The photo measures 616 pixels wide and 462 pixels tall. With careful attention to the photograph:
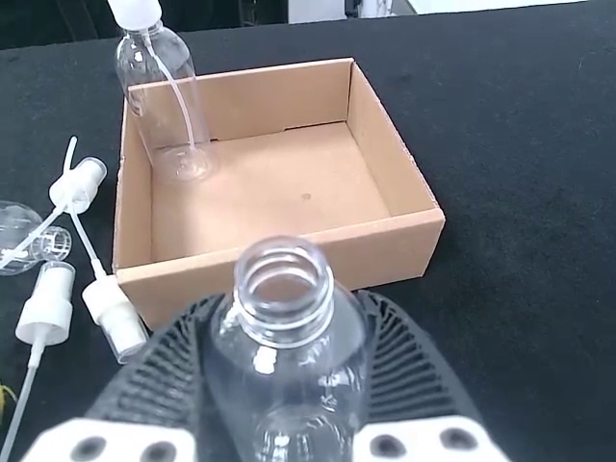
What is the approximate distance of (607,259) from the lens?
0.241 metres

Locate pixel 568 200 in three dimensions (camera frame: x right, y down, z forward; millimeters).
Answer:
(160, -15, 265)

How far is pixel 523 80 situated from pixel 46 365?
1.184ft

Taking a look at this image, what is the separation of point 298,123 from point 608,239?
201mm

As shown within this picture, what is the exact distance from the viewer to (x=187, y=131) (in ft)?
0.852

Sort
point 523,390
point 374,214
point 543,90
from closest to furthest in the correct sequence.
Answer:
point 523,390 → point 374,214 → point 543,90

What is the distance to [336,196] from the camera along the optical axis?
0.885ft

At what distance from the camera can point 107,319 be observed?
8.46 inches

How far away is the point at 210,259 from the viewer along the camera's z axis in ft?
0.614

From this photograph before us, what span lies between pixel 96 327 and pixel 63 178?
93 millimetres

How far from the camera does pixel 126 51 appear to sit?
0.227 metres

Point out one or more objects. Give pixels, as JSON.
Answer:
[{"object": "open-necked clear plastic bottle", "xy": [284, 290]}]

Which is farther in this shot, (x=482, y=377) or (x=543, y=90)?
(x=543, y=90)

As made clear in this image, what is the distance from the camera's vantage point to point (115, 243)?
19.6 cm

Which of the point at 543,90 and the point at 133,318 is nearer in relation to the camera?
the point at 133,318

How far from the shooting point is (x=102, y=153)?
29.4 cm

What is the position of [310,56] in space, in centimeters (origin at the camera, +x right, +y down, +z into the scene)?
(0.6, -13.6, 35.3)

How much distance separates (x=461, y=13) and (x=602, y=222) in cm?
22.6
